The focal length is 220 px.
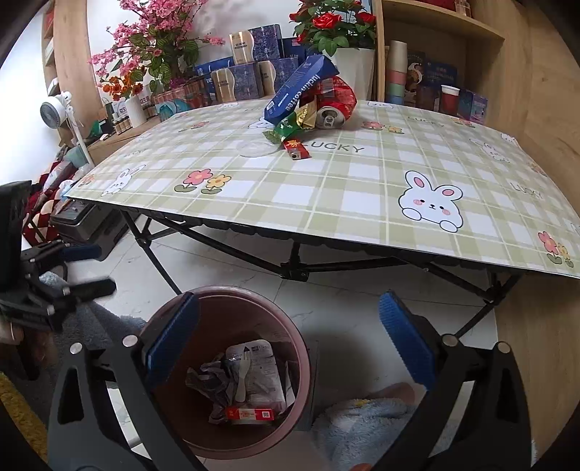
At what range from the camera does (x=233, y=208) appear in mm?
211

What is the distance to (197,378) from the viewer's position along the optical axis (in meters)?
0.331

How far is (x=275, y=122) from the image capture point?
0.337 m

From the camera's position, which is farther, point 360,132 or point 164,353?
point 360,132

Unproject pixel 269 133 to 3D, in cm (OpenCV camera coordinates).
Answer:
(-3.1, -14.6, 30.8)

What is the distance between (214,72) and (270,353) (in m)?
1.062

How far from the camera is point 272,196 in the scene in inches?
8.59

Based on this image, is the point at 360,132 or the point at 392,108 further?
the point at 392,108

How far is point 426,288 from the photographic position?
0.634 meters

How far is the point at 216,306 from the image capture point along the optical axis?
0.344 meters

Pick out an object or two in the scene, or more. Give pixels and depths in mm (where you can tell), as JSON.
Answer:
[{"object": "wooden shelf", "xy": [435, 54]}, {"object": "red can", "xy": [332, 112], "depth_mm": 311}, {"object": "grey case", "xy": [87, 225]}, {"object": "clear lid", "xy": [256, 149]}, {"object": "pale plastic fork", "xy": [242, 377], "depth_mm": 374}, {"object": "small red pack", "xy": [296, 149], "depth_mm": 271}]

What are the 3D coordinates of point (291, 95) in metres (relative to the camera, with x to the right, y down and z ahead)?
(0.002, -0.218, 0.310)

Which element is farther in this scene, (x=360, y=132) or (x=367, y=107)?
(x=367, y=107)

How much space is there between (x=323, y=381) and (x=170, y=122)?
92.8cm

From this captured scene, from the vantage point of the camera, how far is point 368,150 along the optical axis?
28.1cm

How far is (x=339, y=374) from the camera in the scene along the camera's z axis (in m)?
0.491

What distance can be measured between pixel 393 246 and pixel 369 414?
282mm

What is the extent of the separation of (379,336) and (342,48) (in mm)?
835
